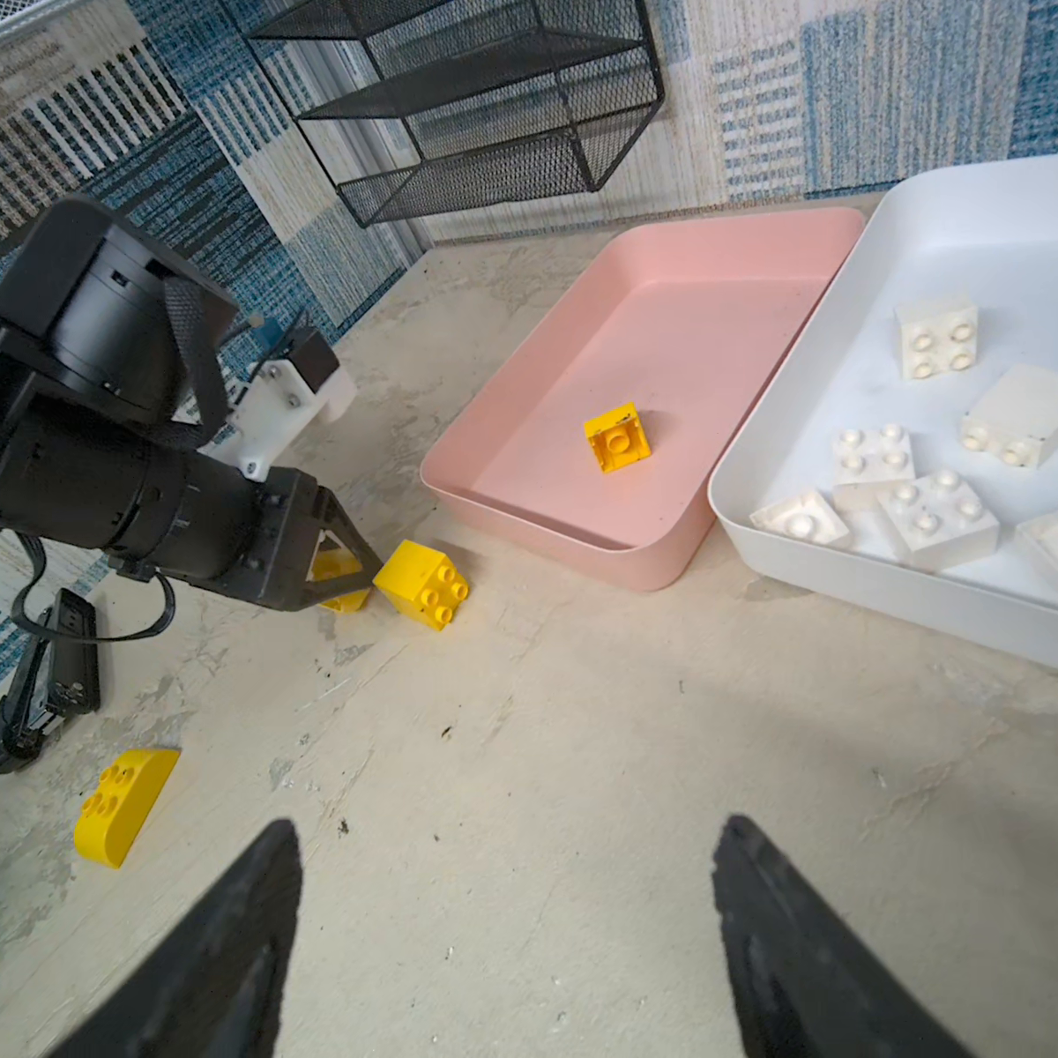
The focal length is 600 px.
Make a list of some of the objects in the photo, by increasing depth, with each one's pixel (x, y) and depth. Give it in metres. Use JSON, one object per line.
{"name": "white toy brick", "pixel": [936, 522], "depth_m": 0.238}
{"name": "white toy brick", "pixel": [870, 465], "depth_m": 0.271}
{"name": "white toy brick", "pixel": [808, 517], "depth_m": 0.277}
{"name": "white toy brick", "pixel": [938, 336], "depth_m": 0.295}
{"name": "yellow toy brick", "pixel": [111, 819], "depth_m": 0.339}
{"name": "yellow toy brick", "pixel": [617, 439], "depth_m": 0.357}
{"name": "yellow toy brick", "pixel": [329, 563], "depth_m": 0.375}
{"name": "pink plastic bin", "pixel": [688, 322], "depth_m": 0.428}

